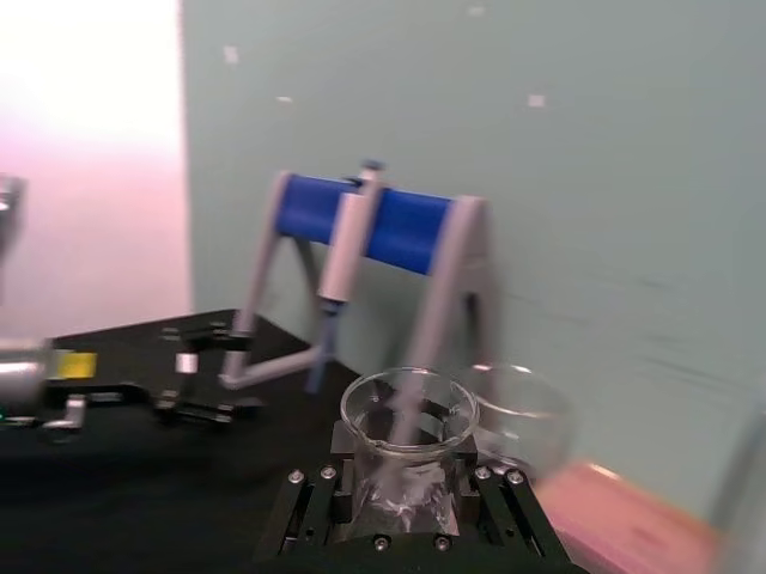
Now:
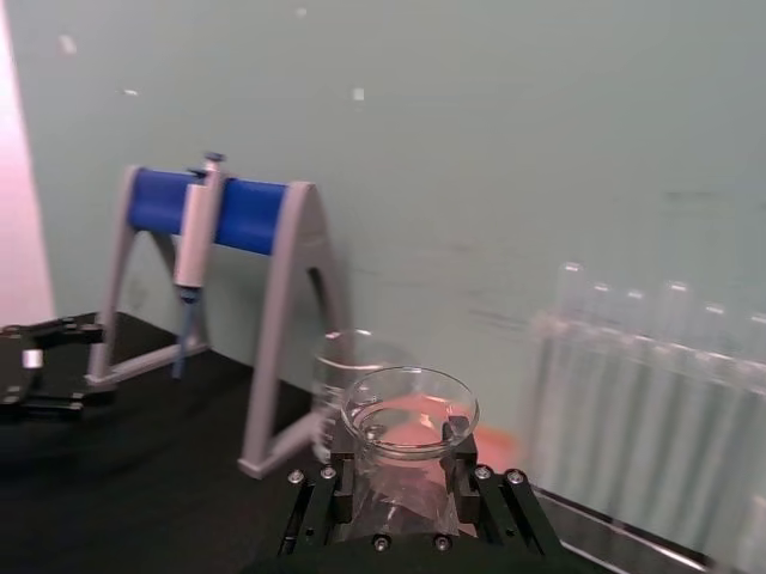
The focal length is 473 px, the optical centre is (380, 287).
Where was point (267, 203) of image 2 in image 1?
[426, 218]
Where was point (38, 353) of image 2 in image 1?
[191, 358]
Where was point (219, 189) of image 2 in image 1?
[376, 199]
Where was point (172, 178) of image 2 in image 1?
[326, 186]
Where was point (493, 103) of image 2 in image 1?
[724, 110]
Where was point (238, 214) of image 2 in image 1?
[393, 227]
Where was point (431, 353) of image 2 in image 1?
[597, 402]
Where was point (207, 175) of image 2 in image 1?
[364, 184]
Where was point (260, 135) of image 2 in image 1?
[414, 144]
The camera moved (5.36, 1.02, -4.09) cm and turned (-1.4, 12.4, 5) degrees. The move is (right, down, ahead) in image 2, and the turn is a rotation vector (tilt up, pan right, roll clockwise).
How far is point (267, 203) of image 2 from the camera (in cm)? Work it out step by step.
In image 1: (426, 218)
Lens distortion: small
With the camera's turn undone = (426, 218) rotated by (1.4, -12.4, -5) degrees = (317, 207)
Parallax in x = 317 − 267 = 50 px
Pixels from centre = 317 − 380 = -63 px
Depth = (focal length × move right − pixels from centre × move ahead) / parallax = (473 × 5.36 − (-63) × (-4.09)) / 50 = (2535.28 − 257.67) / 50 = 2277.61 / 50 = 45.6 cm
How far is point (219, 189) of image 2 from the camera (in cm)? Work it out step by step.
In image 1: (376, 199)
Lens distortion: small
With the camera's turn undone = (376, 199) rotated by (1.4, -12.4, -5) degrees = (263, 190)
Parallax in x = 263 − 219 = 44 px
Pixels from centre = 263 − 380 = -117 px
Depth = (focal length × move right − pixels from centre × move ahead) / parallax = (473 × 5.36 − (-117) × (-4.09)) / 44 = (2535.28 − 478.53) / 44 = 2056.75 / 44 = 46.7 cm
